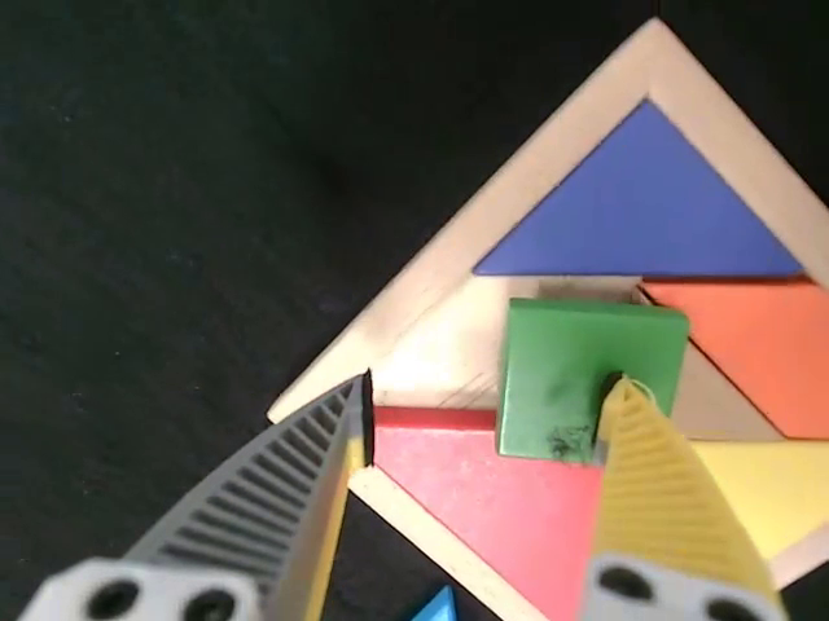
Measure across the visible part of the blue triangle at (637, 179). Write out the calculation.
Actual span: about 3.4 cm
Opposite edges: (637, 106), (637, 274)
Span in the image = 274 - 106 = 168 px
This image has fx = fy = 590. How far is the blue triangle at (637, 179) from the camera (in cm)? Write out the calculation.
Distance from the camera = focal length * actual span / span in the image = 590 * 3.4 / 168 = 11.9 cm
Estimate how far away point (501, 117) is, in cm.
12.1
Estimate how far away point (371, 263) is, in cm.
13.5
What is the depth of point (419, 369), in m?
0.141
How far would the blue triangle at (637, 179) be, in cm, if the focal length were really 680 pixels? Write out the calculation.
Distance from the camera = focal length * actual span / span in the image = 680 * 3.4 / 168 = 13.8 cm
